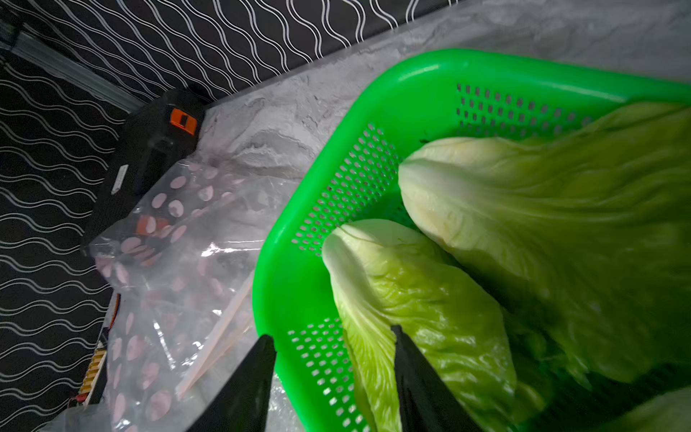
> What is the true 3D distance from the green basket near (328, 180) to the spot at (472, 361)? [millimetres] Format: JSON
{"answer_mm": 158}
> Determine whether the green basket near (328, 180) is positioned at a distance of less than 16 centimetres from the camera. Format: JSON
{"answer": false}
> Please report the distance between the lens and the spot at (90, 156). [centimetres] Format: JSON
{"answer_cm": 60.3}
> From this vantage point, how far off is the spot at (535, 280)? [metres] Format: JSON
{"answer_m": 0.135}
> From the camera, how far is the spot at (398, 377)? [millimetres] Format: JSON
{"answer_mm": 90}
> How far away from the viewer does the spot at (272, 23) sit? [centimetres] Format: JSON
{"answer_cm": 40.9}
